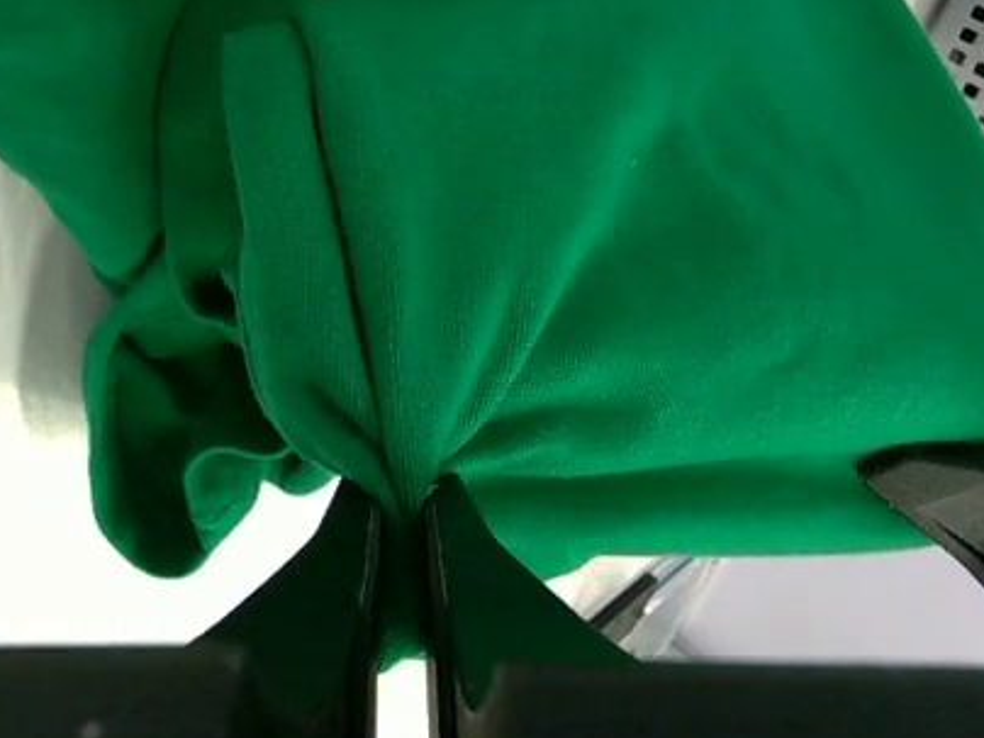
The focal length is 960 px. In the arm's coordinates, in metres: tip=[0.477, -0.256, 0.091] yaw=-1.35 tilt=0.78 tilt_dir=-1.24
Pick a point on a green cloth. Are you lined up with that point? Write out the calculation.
Green cloth: at (520, 161)
Going straight down, the gripper lands at: (209, 308)
Offset right in the picture ≈ 0.030 m
Offset up in the picture ≈ 0.038 m
Picture right, in the arm's axes = (cos(yaw), sin(yaw)) = (cos(-1.35), sin(-1.35)) = (0.219, -0.976)
Picture up, in the arm's axes = (-sin(yaw), cos(yaw)) = (0.976, 0.219)
Move = offset right * picture right + offset up * picture up = 0.030 * (0.219, -0.976) + 0.038 * (0.976, 0.219) = (0.044, -0.021) m
Target = tip + move = (0.477, -0.256) + (0.044, -0.021) = (0.521, -0.277) m
Distance to move = sqrt(0.044^2 + (-0.021)^2) = 0.049 m
Lined up (within 0.02 m)? 0.049 >= 0.02, so no
